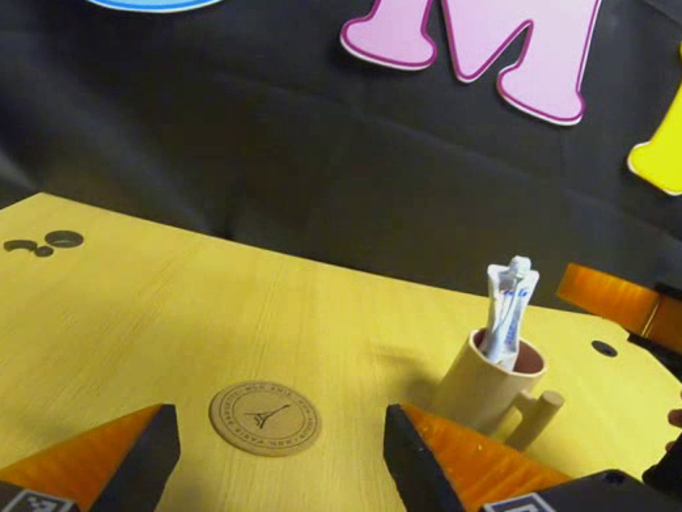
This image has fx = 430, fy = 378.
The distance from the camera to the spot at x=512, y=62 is 455 mm.
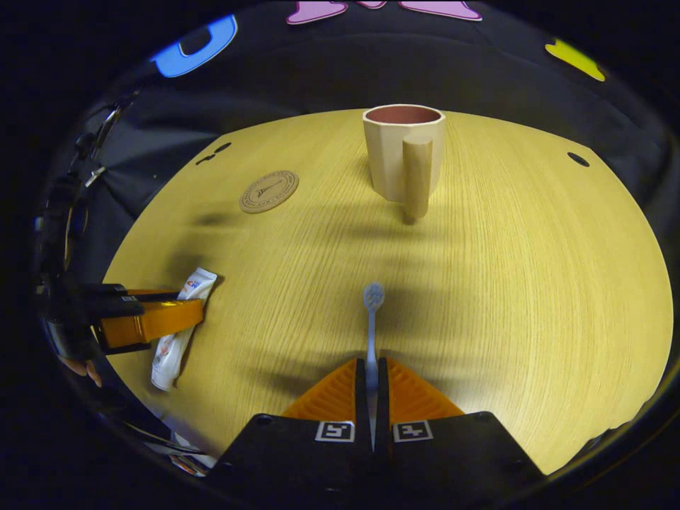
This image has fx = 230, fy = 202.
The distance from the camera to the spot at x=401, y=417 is 69 mm.
